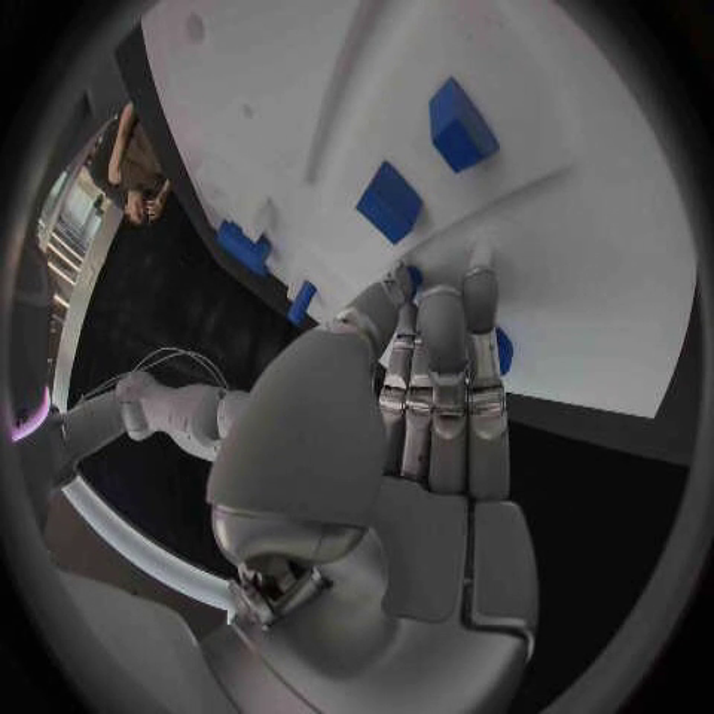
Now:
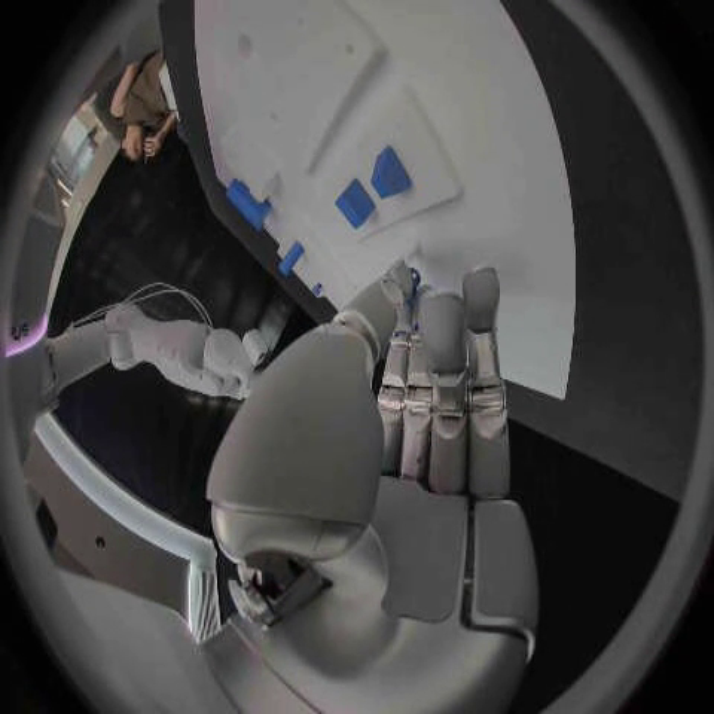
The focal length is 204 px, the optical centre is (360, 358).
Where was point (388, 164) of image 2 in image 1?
[458, 105]
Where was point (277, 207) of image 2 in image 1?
[277, 243]
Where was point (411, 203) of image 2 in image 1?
[493, 181]
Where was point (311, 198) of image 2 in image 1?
[317, 218]
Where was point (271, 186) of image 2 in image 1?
[263, 218]
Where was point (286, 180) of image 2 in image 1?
[281, 204]
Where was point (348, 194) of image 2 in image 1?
[377, 187]
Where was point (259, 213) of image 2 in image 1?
[257, 255]
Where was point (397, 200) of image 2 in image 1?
[464, 180]
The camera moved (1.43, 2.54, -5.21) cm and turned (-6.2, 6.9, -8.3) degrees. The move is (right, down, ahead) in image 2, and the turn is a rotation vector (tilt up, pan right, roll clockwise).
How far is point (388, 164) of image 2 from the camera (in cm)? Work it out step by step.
In image 1: (458, 105)
Lens distortion: too large to triangulate
Depth ≈ 8.2 cm
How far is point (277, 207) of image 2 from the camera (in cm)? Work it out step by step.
In image 1: (277, 243)
Lens distortion: too large to triangulate
Depth ≈ 22.0 cm
